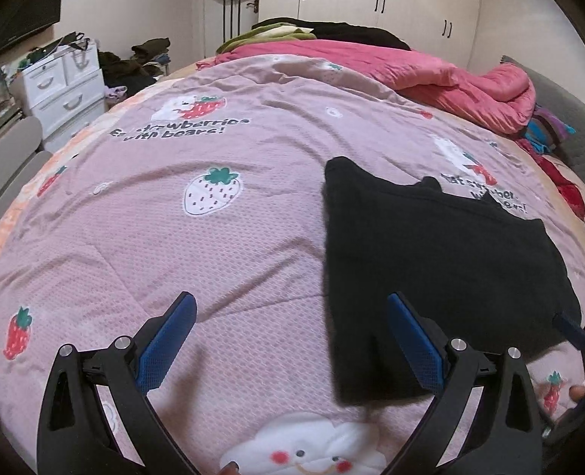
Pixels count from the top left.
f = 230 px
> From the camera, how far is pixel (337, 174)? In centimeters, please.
22.4
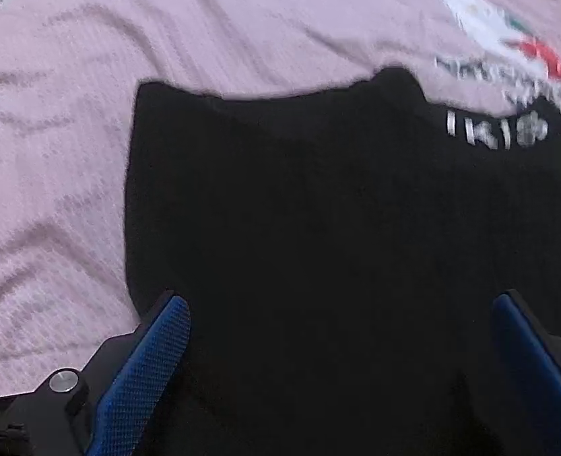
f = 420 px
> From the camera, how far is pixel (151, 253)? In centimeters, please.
14.7
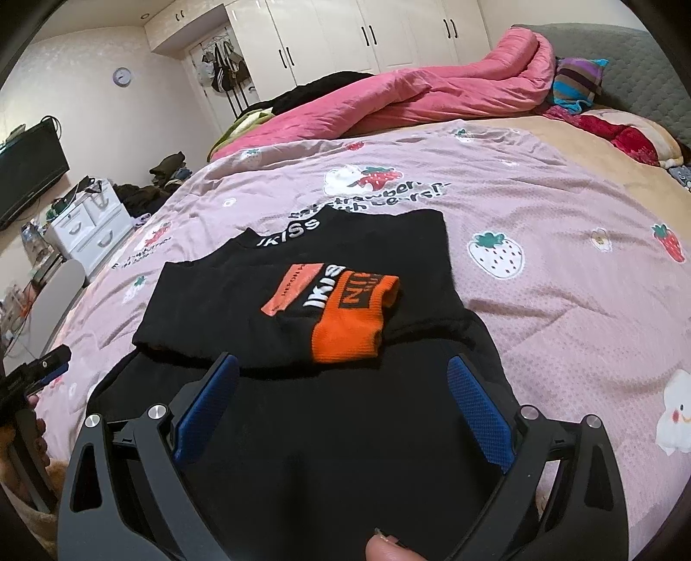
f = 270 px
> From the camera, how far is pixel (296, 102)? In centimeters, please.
88.0
